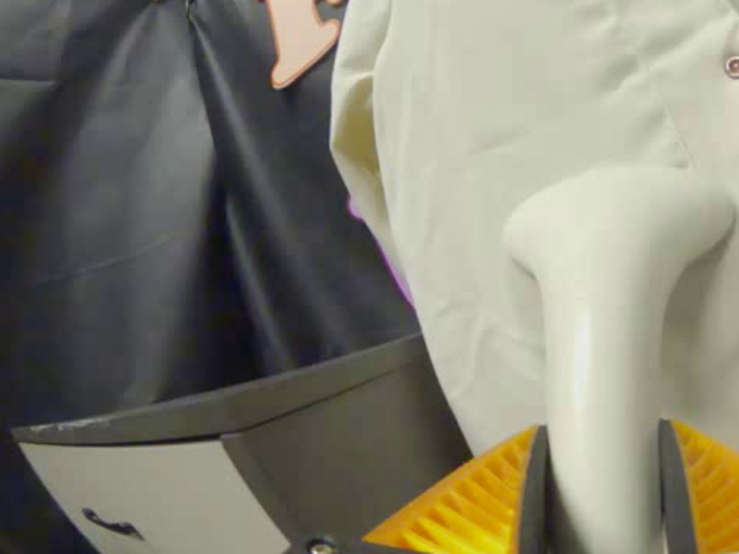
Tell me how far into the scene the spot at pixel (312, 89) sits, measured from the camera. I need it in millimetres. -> Around 793 millimetres.
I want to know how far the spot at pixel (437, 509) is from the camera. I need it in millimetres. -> Around 108 millimetres.
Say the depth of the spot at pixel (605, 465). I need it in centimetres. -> Around 11.4 centimetres.
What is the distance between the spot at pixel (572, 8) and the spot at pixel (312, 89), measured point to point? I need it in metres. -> Around 0.611 metres.
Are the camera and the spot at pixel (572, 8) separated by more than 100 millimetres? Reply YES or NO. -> YES.
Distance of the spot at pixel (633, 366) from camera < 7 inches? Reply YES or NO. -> YES.
